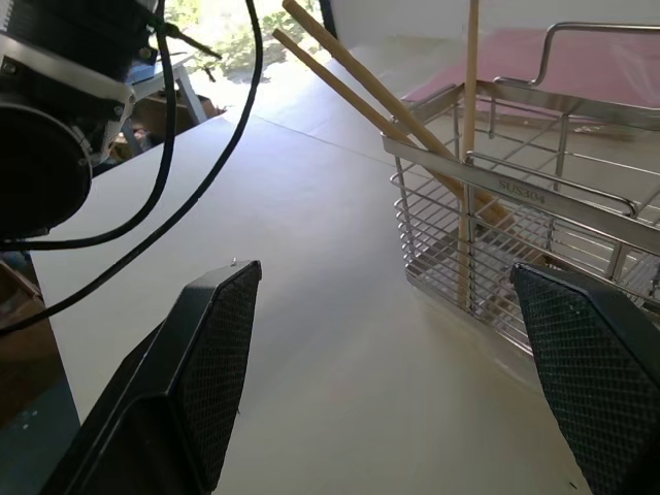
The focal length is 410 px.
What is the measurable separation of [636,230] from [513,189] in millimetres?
49

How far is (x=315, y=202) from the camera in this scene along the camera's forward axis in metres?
0.470

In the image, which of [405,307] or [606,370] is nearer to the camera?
[606,370]

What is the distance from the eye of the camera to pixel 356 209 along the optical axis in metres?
0.439

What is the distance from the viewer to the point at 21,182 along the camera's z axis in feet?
0.619

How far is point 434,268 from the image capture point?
1.000 feet

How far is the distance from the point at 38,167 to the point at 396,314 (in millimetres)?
248

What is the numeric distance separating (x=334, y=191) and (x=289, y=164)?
0.107m

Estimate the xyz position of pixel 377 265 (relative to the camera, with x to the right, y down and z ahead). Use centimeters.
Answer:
(4.8, 1.6, 36.6)

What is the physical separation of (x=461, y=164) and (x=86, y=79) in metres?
0.194

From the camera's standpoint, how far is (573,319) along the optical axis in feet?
0.246

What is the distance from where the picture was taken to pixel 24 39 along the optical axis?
7.47 inches

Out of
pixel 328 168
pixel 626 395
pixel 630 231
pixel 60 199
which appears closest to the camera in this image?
pixel 626 395

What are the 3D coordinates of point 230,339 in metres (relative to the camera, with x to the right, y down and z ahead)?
(-0.018, 0.018, 0.077)

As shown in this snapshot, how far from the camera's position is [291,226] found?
1.459ft

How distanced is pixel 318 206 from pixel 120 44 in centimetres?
27.9

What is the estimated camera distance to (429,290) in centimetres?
32.2

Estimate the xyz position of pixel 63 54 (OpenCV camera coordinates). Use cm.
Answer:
(-12.6, -9.4, 19.4)

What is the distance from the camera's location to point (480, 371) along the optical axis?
0.265 m

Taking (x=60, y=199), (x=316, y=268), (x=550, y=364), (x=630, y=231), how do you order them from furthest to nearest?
(x=316, y=268)
(x=60, y=199)
(x=630, y=231)
(x=550, y=364)

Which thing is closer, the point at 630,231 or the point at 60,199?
the point at 630,231

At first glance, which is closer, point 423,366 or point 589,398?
point 589,398

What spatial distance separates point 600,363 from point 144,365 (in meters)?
0.073
